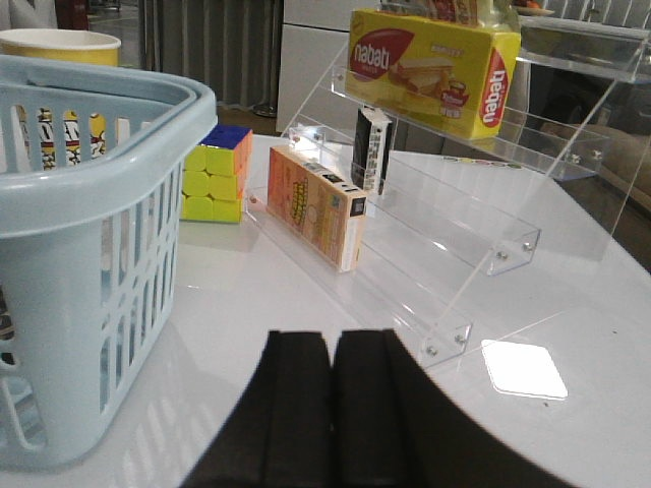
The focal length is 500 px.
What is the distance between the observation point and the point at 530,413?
361 millimetres

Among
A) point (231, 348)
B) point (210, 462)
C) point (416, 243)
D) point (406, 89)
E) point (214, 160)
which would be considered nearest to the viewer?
point (210, 462)

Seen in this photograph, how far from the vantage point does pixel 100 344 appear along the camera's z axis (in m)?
0.257

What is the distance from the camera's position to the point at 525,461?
7.0cm

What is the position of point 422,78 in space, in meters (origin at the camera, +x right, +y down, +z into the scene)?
(0.096, -0.146, 0.479)

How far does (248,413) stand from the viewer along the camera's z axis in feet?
0.274

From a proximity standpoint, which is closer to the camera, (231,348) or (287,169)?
(231,348)

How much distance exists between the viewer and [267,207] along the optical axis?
599 mm

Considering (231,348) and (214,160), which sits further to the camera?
(214,160)

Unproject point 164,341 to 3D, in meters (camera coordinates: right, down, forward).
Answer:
(-0.121, 0.084, 0.387)

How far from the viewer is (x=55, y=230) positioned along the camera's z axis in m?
0.186

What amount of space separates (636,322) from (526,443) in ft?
0.745

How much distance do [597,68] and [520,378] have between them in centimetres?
24.8

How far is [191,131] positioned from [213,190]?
0.909 ft

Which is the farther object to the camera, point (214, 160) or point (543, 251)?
point (543, 251)

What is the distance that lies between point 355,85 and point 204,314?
0.304m

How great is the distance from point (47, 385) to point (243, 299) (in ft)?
0.704

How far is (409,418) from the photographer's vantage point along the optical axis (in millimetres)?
79

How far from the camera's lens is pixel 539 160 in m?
0.422

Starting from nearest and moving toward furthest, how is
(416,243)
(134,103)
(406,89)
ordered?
1. (134,103)
2. (406,89)
3. (416,243)

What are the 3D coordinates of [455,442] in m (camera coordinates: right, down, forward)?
(0.019, 0.031, 0.073)

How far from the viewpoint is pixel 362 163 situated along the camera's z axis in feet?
1.610
